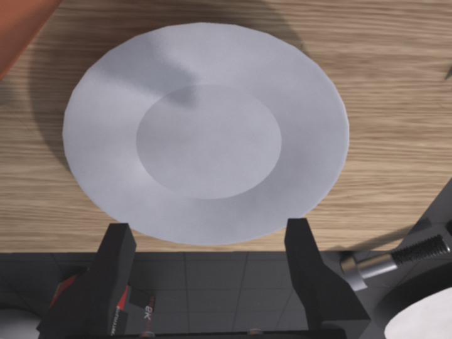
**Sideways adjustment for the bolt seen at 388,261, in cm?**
14.9 centimeters to the right

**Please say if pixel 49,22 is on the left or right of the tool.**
left

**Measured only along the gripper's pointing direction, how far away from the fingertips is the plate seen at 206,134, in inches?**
roughly 2.4 inches

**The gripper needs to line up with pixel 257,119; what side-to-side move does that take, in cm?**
2.7 centimeters to the right

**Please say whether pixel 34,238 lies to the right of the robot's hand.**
no

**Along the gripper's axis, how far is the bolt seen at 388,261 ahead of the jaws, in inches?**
roughly 2.0 inches

